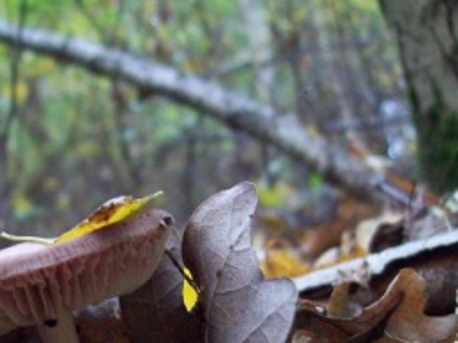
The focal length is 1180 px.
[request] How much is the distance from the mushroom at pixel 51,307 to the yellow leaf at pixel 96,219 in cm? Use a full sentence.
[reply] distance from the mushroom at pixel 51,307 to the yellow leaf at pixel 96,219 is roughly 2.6 cm
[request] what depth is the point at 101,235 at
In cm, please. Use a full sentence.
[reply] The picture puts the point at 101,235 at a depth of 24.3 cm.
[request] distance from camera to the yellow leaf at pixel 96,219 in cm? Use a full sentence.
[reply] The estimated depth of the yellow leaf at pixel 96,219 from the camera is 24.2 cm.
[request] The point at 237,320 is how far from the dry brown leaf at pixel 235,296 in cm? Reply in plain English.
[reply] Straight-line distance, the dry brown leaf at pixel 235,296 to the point at 237,320: 0.6 cm.
